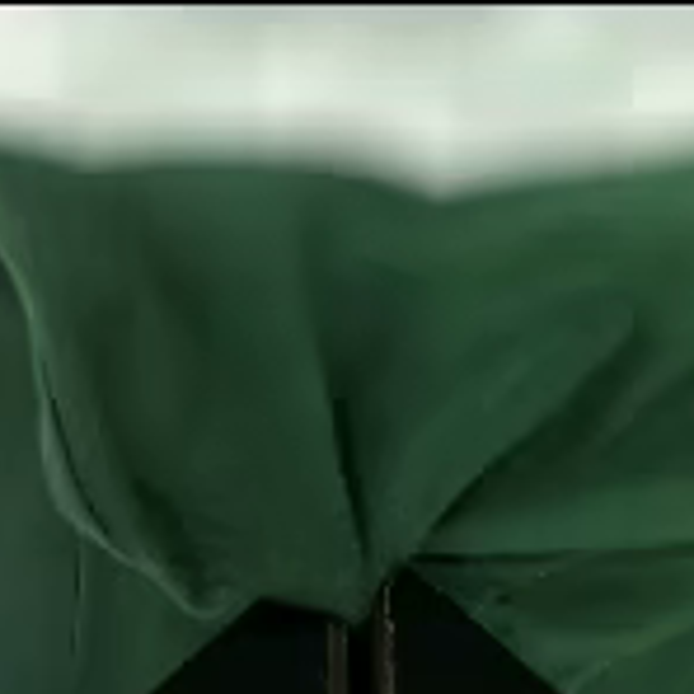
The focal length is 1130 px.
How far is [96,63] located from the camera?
222 millimetres

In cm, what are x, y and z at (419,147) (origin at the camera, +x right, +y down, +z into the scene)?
(1.5, -4.2, 23.8)

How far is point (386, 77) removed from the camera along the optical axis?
23.3cm

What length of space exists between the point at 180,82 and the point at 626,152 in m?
0.096

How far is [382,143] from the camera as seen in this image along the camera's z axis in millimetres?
236

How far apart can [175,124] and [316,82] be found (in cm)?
2.9

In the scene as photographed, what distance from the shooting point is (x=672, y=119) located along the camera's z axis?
0.247m

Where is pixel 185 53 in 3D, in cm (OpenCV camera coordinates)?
(-3.2, -5.7, 22.5)

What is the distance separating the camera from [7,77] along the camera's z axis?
220 millimetres

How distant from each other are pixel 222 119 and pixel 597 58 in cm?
8.0

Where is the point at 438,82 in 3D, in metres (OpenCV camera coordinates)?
(0.019, -0.055, 0.235)

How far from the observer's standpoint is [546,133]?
0.243 meters

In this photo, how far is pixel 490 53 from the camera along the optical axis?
0.773 ft

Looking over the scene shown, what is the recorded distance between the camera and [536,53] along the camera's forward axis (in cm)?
23.7

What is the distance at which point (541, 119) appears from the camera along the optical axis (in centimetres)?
24.2

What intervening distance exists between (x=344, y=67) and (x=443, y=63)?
2.1 centimetres
